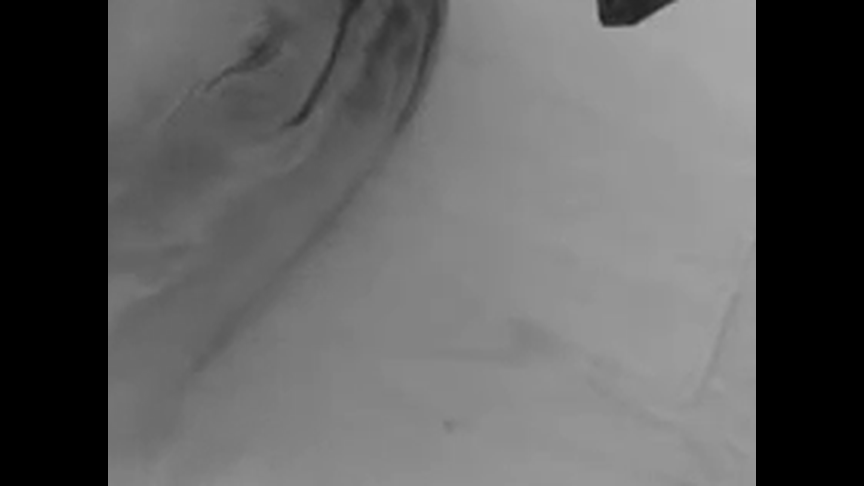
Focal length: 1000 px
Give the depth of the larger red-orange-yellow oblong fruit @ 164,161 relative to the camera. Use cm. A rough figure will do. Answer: 15
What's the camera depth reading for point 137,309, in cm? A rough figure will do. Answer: 15
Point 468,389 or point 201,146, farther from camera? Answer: point 468,389
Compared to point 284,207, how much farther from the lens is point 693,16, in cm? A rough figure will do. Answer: 6
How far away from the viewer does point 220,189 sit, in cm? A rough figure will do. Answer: 15
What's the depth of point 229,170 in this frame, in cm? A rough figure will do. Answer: 15
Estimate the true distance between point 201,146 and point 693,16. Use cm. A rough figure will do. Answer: 12
